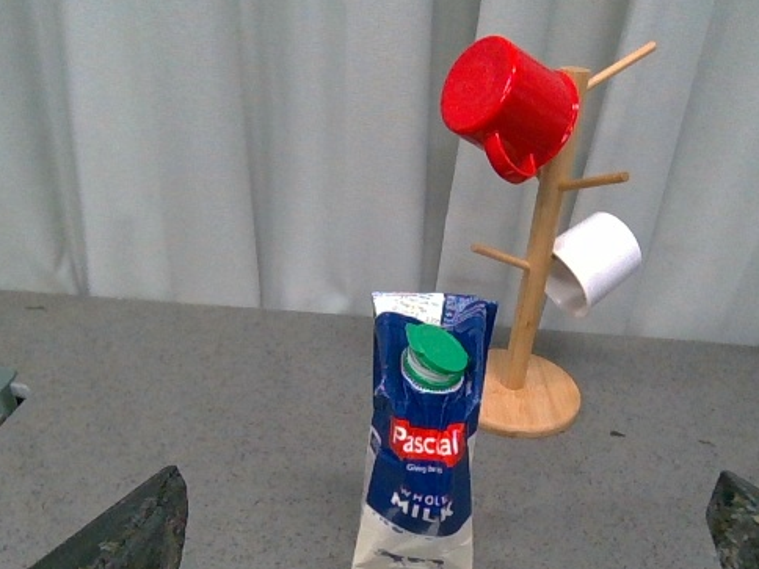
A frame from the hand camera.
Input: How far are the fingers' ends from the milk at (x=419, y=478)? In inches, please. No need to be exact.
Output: 8
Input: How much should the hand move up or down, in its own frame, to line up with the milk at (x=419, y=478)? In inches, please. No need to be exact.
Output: 5 down
